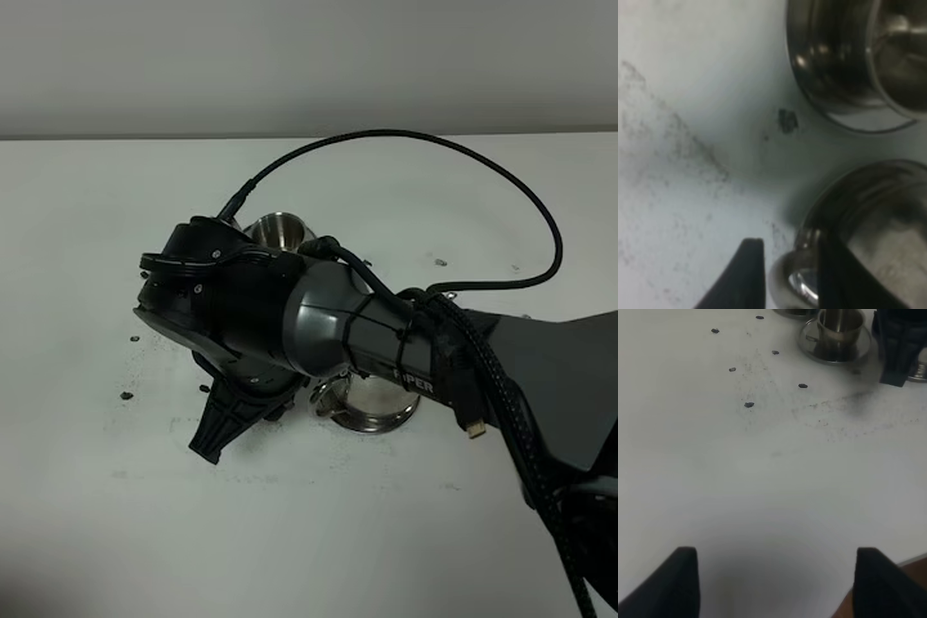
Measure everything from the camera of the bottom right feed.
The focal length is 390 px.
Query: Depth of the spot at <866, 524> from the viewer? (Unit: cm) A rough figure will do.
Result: ~36cm
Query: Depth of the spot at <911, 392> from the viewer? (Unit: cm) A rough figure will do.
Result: ~45cm
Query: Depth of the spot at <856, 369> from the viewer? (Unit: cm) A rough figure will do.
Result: ~47cm
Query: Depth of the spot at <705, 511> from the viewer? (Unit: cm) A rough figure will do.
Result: ~37cm
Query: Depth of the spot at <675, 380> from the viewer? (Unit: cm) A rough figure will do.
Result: ~47cm
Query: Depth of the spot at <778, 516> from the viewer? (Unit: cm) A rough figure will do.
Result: ~37cm
